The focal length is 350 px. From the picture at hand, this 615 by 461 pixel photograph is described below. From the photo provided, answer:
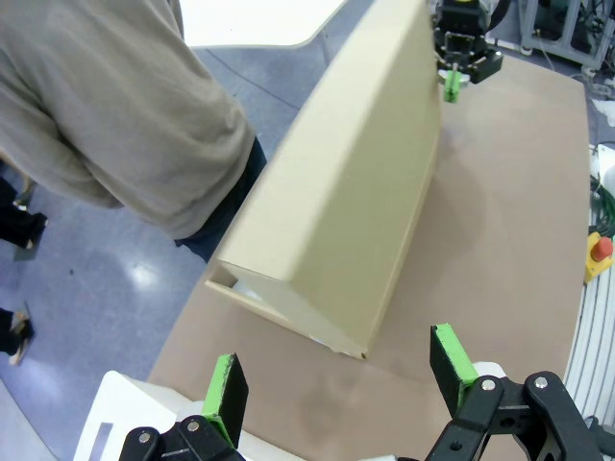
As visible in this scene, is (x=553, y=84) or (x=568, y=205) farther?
(x=553, y=84)

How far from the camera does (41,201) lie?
2289 mm

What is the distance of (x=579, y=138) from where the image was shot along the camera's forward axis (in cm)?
53.6

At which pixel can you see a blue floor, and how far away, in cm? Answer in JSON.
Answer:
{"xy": [106, 278], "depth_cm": 180.6}

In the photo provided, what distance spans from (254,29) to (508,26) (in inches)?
84.79

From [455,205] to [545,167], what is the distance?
0.685 feet

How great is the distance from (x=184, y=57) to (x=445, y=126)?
48.3 centimetres

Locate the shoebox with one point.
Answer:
[337, 221]

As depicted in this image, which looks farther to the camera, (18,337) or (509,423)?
(18,337)

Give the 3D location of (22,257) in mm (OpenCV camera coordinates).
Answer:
(-2245, 169, 2084)

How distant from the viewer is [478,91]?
0.630m

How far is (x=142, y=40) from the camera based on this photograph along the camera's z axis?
1.356ft

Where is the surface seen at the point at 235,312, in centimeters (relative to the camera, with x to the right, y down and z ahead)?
(-11.4, 12.0, 53.4)

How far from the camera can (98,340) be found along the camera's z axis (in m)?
1.655

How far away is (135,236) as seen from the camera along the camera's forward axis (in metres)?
1.872

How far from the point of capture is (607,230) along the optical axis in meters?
0.541

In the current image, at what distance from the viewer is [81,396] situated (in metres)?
1.540

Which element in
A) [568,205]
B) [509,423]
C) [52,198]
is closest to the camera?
[509,423]

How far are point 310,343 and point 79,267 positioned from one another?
2027mm

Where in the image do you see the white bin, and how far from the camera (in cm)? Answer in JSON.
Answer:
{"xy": [114, 413], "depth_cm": 38.0}
